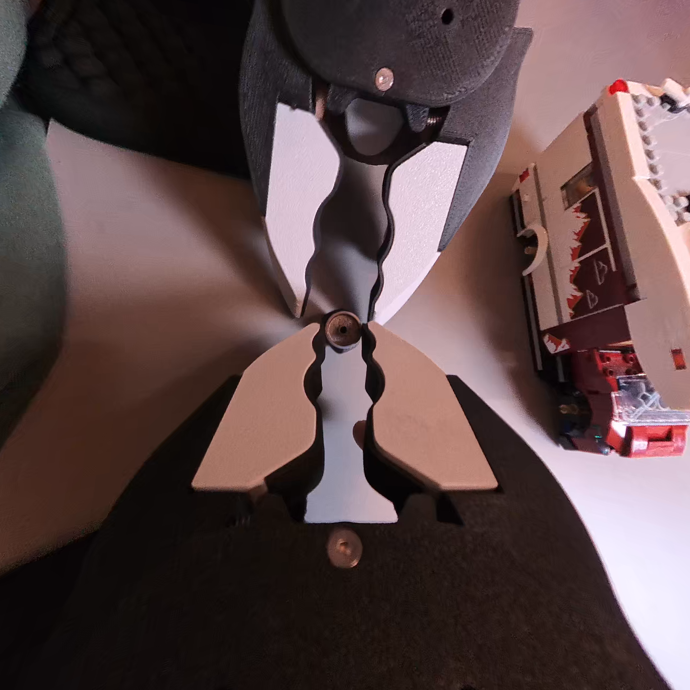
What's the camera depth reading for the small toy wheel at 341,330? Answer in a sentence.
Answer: Its depth is about 14.0 centimeters.
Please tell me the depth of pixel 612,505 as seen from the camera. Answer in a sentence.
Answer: It's about 17.6 centimeters away.
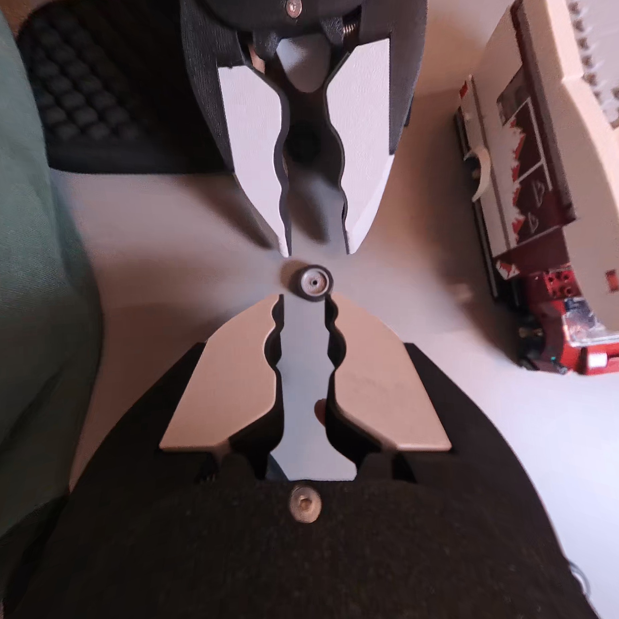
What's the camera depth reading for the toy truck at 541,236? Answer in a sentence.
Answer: Its depth is about 13.4 centimeters.
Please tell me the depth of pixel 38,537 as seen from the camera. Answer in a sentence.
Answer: It's about 16.2 centimeters away.
